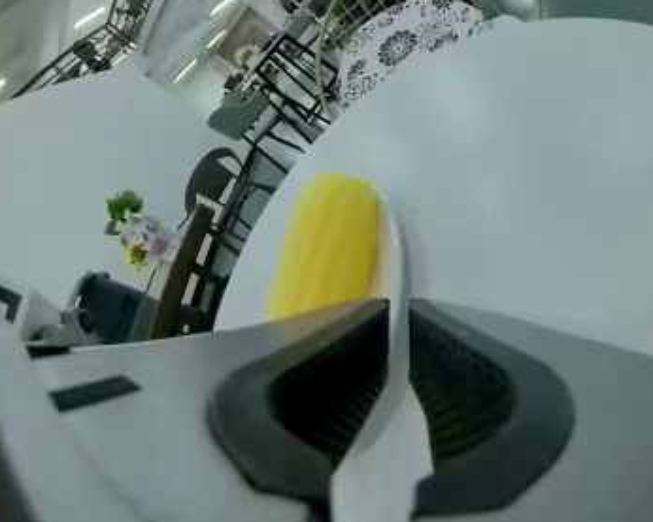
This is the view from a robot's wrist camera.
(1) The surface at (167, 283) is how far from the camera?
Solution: roughly 95.4 cm
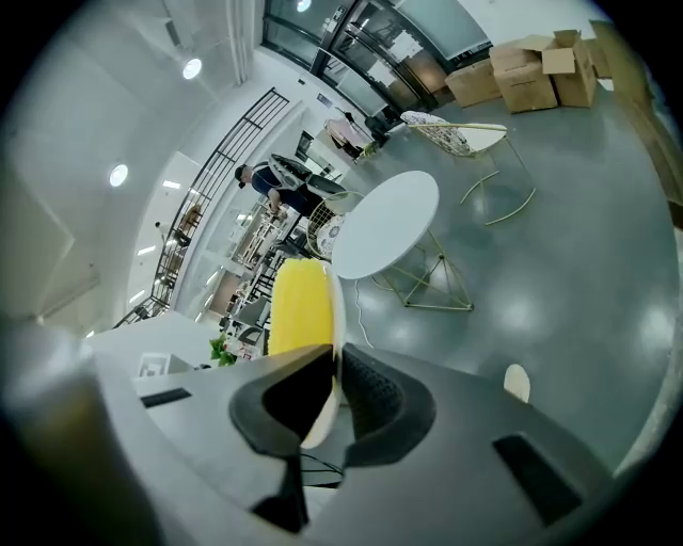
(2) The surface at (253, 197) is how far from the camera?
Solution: roughly 428.6 cm
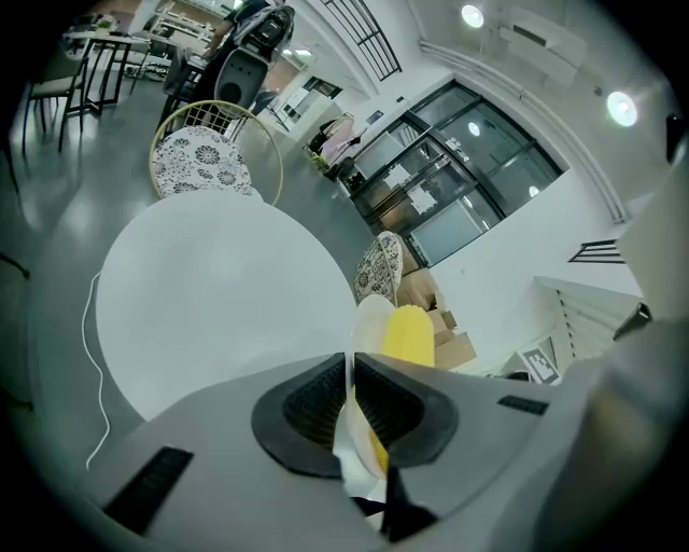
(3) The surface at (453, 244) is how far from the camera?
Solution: roughly 292.2 cm
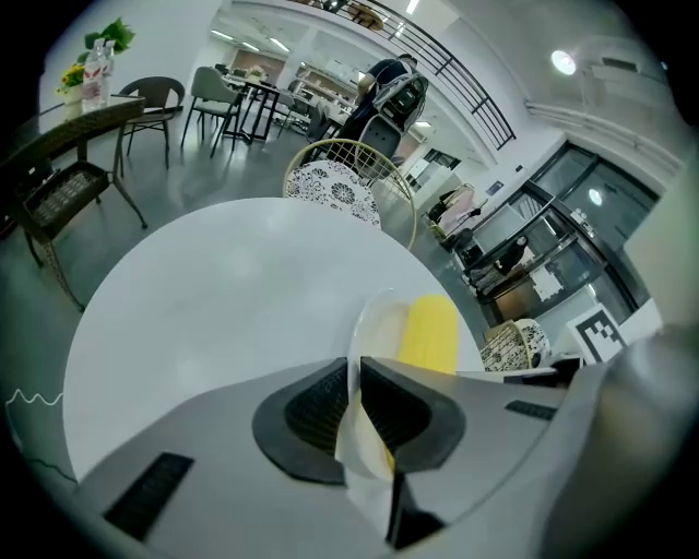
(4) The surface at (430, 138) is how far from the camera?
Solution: roughly 417.1 cm
